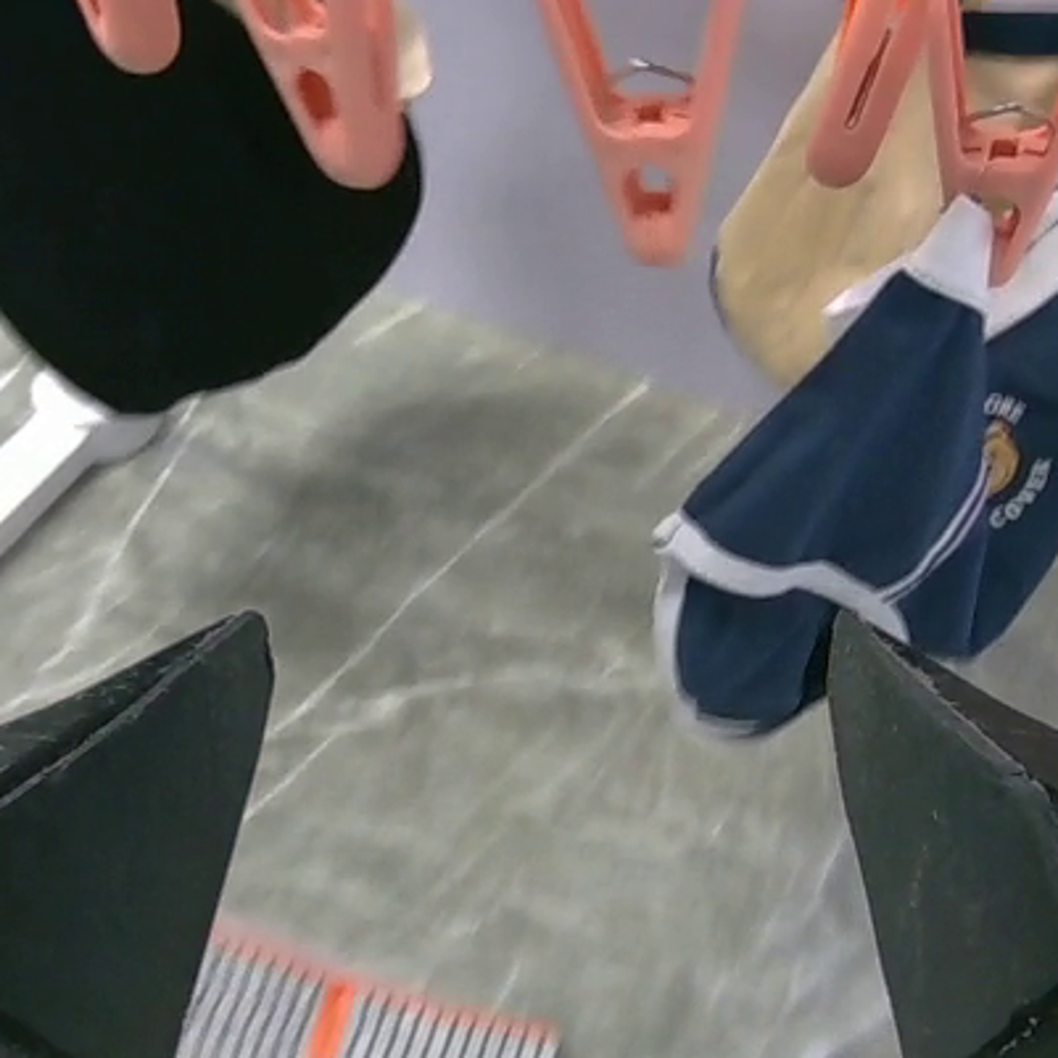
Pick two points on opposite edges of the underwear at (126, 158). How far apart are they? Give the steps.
Real span ≈ 13.5 cm
Edge pixels: (14, 331), (224, 9)
Span in the image = √((224 - 14)² + (331 - 9)²) = 384 px
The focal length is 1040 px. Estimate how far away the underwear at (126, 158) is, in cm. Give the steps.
Distance = focal length · real span / span in the image = 1040 · 13.5 / 384 = 36.6 cm
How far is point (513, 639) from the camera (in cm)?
49.5
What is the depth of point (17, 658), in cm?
44.4
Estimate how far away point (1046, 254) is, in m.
0.255
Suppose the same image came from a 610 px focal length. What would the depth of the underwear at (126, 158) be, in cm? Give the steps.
Distance = focal length · real span / span in the image = 610 · 13.5 / 384 = 21.4 cm
